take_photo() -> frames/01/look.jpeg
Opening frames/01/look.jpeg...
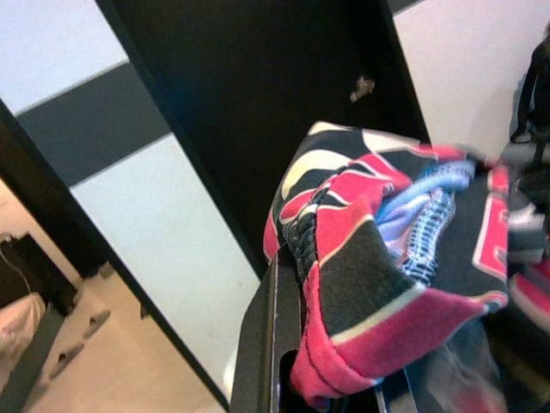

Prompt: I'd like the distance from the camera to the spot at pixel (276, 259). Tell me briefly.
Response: Maybe 3.3 in.

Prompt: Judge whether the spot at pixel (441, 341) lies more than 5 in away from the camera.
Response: No.

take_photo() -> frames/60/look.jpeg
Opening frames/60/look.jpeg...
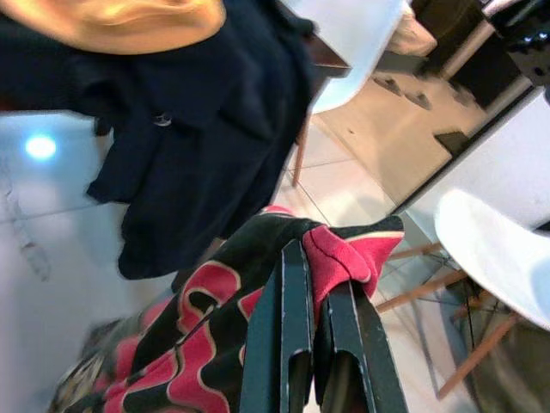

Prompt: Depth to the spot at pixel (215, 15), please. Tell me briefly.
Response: I'd say 9.4 in.

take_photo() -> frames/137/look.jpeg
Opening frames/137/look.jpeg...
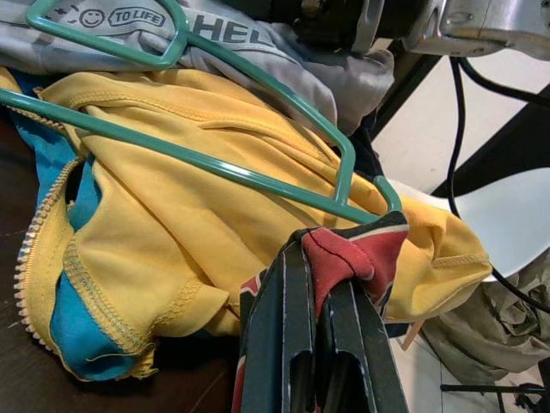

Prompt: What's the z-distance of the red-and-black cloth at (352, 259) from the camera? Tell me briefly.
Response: It's 3.2 in away.

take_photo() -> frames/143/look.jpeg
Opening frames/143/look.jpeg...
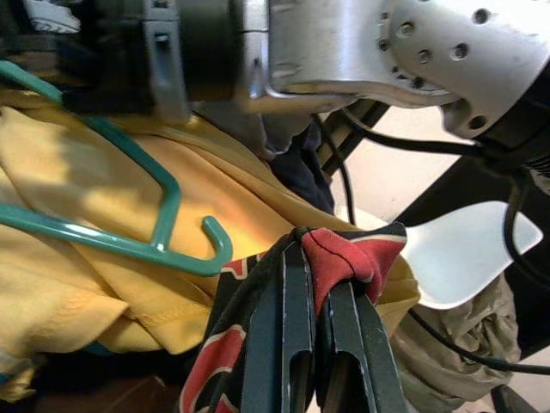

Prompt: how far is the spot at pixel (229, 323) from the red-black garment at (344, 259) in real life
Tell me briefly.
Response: Roughly 1.3 in in a straight line.

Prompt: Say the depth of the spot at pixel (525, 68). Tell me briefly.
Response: Estimated at 5.2 in.

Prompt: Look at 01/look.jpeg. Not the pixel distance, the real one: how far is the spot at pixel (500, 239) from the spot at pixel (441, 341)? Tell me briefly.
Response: The distance is about 1.4 in.

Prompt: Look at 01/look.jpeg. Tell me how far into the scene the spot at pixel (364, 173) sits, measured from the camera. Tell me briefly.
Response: Close to 3.4 in.

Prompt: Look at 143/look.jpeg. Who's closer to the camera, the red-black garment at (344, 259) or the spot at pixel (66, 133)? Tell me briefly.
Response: I'd say the red-black garment at (344, 259).

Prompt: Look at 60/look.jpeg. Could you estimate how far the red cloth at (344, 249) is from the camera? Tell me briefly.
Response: Its depth is about 3.4 in.

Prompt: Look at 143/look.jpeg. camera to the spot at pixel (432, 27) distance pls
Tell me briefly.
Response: Approximately 5.1 in.

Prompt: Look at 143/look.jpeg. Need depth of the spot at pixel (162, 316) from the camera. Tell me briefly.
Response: It's roughly 6.4 in from the lens.

